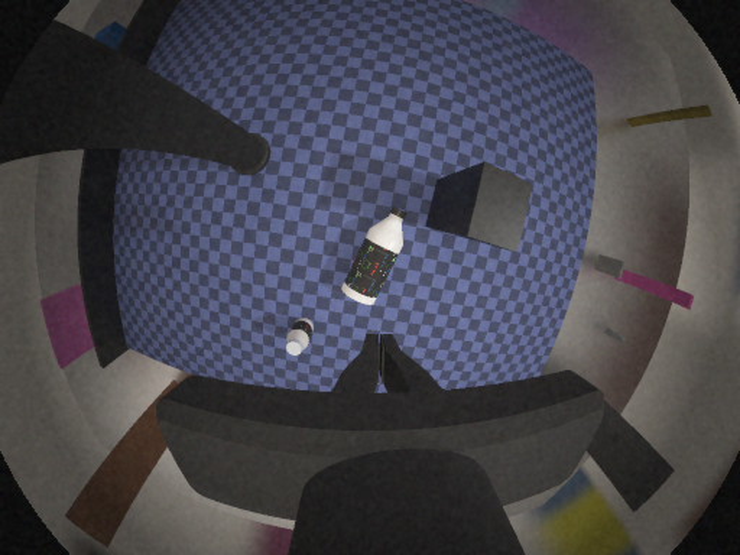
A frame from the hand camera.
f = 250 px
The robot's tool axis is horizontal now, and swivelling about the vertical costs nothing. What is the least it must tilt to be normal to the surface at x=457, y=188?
~0 deg

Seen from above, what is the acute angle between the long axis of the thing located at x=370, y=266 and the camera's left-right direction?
~64 deg

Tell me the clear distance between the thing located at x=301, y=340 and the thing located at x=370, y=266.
~0.113 metres

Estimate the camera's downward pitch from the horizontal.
~75 deg

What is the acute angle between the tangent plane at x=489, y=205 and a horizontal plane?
~0 deg

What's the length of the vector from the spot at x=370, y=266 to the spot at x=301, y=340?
~0.194 metres

